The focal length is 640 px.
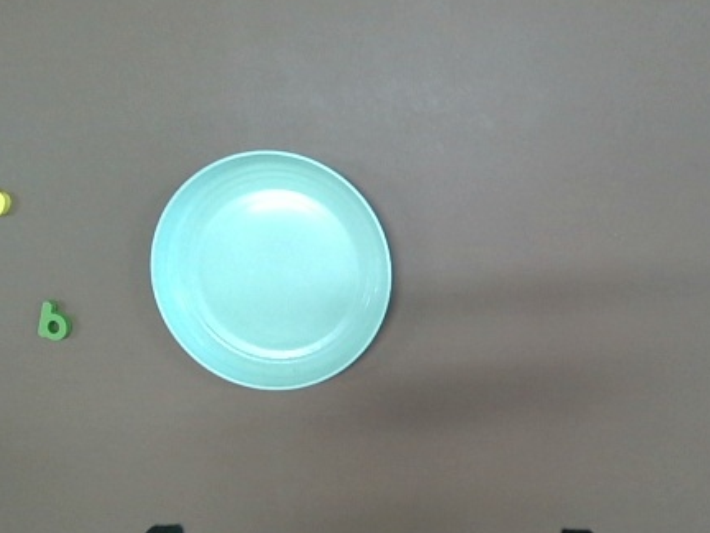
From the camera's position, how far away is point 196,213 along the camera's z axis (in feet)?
1.810

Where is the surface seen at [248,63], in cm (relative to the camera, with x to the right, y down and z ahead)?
(-8.4, -16.4, 53.9)

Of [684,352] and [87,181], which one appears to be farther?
[87,181]

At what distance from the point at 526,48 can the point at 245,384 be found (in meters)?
0.360

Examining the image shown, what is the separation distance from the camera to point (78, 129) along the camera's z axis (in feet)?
1.847

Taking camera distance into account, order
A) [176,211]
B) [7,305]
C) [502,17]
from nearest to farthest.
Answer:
[502,17] < [176,211] < [7,305]

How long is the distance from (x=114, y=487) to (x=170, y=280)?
0.209m

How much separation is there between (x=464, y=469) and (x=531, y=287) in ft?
0.570

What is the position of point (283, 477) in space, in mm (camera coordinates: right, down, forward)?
(-64, 192, 574)

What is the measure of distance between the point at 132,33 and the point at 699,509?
634mm

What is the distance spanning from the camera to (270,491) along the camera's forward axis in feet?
1.894

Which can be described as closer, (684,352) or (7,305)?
(684,352)

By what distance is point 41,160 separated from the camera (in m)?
0.570

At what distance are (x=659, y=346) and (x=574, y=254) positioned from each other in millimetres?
110

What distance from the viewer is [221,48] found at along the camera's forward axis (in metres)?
0.541

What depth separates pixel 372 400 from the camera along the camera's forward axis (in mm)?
555

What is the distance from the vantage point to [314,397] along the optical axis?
22.12 inches

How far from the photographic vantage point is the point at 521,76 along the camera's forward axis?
0.511 m

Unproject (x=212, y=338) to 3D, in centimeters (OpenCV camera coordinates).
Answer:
(-12.1, 6.3, 56.1)

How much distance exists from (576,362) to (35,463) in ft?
1.644

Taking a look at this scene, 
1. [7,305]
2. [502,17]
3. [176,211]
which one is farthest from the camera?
[7,305]

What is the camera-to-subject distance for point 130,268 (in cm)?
57.3
